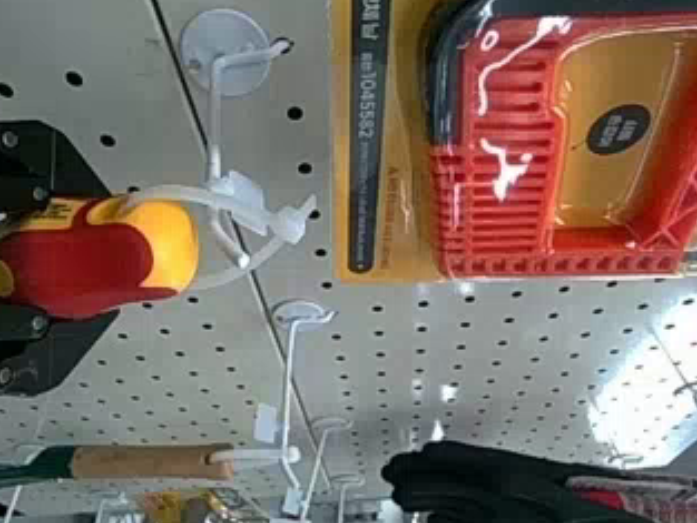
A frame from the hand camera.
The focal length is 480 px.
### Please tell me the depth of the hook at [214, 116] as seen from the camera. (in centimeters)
Looks like 17.7 centimeters.

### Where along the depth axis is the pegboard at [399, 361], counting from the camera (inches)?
Approximately 14.4 inches.

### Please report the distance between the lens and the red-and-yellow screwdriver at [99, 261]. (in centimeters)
That's 10.9 centimeters.

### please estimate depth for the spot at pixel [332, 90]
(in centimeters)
Its depth is about 11.2 centimeters.

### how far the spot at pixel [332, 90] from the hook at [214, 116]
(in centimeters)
8.1 centimeters

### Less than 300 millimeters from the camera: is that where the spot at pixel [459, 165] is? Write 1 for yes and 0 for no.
1

